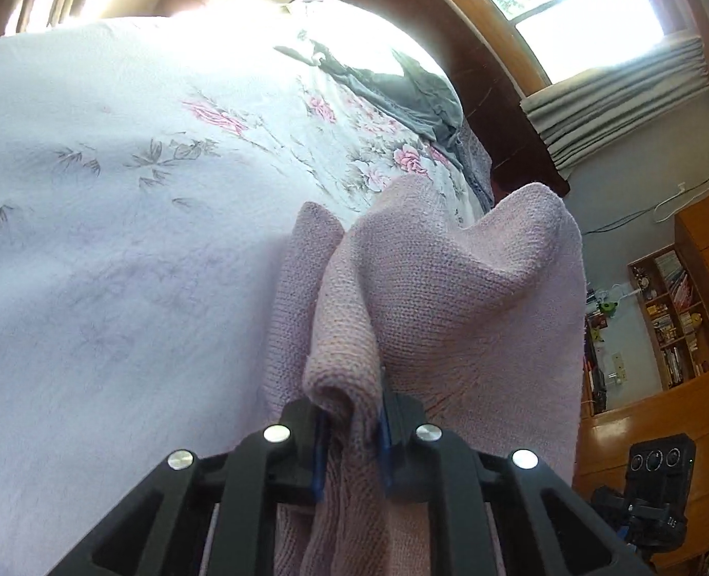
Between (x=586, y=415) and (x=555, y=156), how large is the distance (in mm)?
1583

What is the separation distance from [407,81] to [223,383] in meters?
1.10

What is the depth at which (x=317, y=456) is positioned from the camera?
0.07 m

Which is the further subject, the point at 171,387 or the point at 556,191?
the point at 556,191

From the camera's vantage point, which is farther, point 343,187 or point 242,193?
point 343,187

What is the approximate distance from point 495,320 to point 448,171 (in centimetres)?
95.8

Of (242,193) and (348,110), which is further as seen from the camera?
(348,110)

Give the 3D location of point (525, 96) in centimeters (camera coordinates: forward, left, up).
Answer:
(126.0, -90.7, 102.6)

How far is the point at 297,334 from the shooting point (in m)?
0.13

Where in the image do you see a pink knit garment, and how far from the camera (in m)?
(453, 295), 0.126 m

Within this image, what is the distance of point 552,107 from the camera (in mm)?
1178

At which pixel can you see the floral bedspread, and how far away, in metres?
(94, 229), 0.121 metres

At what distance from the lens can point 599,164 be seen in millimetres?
1434

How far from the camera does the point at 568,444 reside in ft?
0.48

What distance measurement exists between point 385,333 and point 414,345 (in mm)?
13

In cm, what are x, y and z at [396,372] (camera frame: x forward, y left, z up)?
(12.5, -1.7, -3.4)

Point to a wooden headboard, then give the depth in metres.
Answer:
[478, 64], 1.159 metres

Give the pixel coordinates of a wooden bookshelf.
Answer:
(673, 316)

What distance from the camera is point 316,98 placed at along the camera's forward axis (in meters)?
0.64

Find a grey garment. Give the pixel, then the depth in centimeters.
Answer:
[401,90], 89.9 centimeters

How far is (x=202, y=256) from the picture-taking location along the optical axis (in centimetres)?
14.8

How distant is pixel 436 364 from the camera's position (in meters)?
0.13
